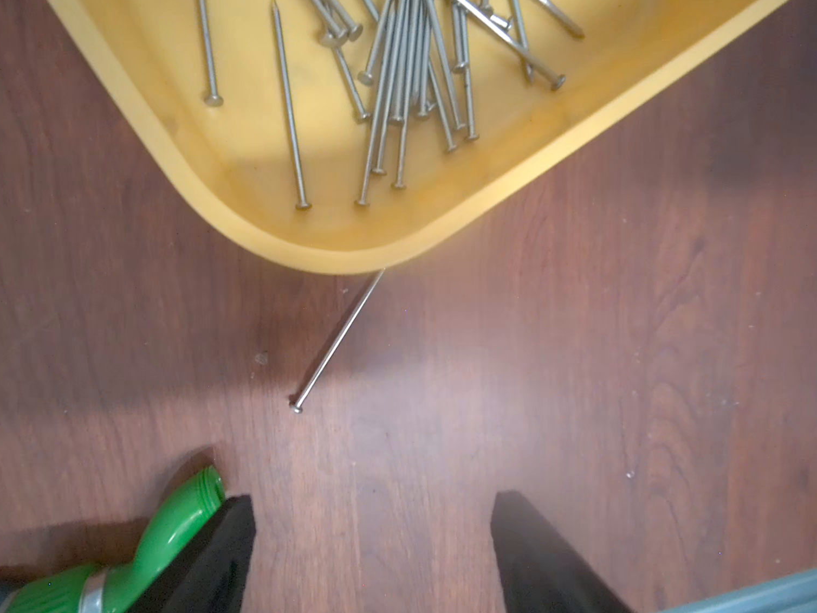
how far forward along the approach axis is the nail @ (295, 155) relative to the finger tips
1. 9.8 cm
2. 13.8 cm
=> 1. 9.8 cm
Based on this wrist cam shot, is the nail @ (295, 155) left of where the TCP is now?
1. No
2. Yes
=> 2. Yes
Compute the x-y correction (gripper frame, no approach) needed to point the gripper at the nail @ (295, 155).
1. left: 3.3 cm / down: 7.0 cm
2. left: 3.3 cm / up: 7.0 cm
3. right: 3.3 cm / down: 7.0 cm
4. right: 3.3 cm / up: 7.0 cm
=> 2. left: 3.3 cm / up: 7.0 cm
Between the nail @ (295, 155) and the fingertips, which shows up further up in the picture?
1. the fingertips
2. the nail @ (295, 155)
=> 2. the nail @ (295, 155)
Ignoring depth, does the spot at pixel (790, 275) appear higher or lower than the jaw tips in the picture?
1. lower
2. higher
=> 2. higher
